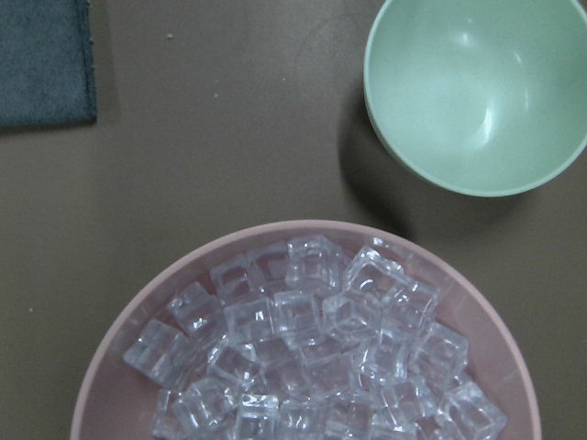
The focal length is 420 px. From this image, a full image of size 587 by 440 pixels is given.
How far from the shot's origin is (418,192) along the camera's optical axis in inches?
11.20

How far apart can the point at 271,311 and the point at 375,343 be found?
57mm

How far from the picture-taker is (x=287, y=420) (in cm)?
22.6

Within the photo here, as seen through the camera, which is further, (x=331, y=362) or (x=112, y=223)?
(x=112, y=223)

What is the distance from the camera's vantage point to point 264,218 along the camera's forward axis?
10.99 inches

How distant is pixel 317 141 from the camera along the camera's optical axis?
0.283m

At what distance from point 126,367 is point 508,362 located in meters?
0.178

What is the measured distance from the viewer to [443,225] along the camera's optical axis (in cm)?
28.4

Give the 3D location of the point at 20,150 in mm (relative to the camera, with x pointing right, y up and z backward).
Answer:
(-177, 44, -273)

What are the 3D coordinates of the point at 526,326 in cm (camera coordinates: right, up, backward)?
(15.6, -7.3, -28.4)

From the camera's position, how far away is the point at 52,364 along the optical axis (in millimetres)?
269

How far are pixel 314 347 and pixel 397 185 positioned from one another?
12.4 cm

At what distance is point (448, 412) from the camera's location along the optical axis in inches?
8.39

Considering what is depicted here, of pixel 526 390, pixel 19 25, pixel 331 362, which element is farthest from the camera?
pixel 19 25

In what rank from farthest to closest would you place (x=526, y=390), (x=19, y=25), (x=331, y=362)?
1. (x=19, y=25)
2. (x=331, y=362)
3. (x=526, y=390)

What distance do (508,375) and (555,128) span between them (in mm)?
149

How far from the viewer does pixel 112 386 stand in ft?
0.645

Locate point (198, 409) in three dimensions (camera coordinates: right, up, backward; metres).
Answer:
(-0.051, -0.102, -0.226)

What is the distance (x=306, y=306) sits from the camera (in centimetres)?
21.8

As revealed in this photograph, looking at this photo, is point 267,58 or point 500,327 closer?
point 500,327

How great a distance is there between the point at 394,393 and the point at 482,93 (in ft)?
0.655

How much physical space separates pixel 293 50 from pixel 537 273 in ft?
0.730

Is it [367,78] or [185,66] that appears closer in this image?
[367,78]
